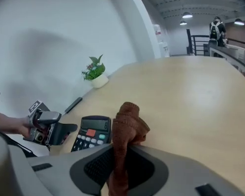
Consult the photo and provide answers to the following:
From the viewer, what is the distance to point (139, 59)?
4.070ft

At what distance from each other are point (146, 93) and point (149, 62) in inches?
18.00

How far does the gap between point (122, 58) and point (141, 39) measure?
21.24 inches

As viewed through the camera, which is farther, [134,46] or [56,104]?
[134,46]

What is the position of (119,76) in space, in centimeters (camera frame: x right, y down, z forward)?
(-2.1, -16.5, 57.1)

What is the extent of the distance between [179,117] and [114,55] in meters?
0.877

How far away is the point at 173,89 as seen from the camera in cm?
23.6

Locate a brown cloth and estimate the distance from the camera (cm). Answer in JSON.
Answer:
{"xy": [127, 123], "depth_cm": 9.6}

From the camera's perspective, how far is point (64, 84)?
0.463 meters

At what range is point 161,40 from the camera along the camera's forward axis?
148.5cm

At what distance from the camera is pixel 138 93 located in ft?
0.979

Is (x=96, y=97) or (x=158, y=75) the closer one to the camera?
(x=158, y=75)

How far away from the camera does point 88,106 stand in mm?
378

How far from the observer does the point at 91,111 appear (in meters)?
0.324

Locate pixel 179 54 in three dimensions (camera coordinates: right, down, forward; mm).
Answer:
(3402, -2699, 3583)

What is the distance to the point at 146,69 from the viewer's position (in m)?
0.493

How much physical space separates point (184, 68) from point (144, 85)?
0.850 ft

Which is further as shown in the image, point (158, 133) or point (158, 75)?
point (158, 75)
